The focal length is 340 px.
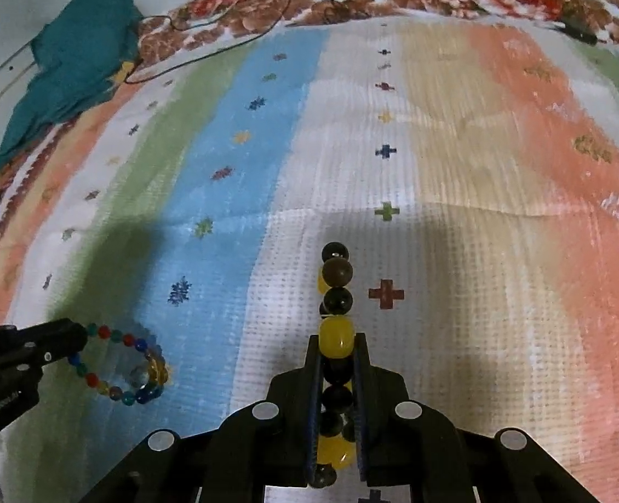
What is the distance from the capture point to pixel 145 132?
15.13 inches

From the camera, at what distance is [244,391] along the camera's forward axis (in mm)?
177

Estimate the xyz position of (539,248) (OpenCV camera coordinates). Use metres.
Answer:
(0.143, -0.003, 0.175)

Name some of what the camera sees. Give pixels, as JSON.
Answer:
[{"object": "yellow-and-dark bead bracelet", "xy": [337, 281]}]

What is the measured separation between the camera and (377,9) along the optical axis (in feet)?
1.546

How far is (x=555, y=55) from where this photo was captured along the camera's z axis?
12.22 inches

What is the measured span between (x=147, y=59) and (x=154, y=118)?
0.369 meters

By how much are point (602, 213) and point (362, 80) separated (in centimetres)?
26.8

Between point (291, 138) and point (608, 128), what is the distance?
1.057ft

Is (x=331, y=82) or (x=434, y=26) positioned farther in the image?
(x=434, y=26)

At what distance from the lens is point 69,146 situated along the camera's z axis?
0.466m

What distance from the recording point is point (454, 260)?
0.186m

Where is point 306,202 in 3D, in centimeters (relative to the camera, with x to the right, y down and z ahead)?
(-0.2, -3.5, 24.1)

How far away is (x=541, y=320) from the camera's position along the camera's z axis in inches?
6.00

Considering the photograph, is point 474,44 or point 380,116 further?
point 474,44

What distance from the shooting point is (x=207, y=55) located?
0.494 metres

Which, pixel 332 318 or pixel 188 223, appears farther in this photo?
pixel 188 223

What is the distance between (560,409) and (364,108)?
28.6cm
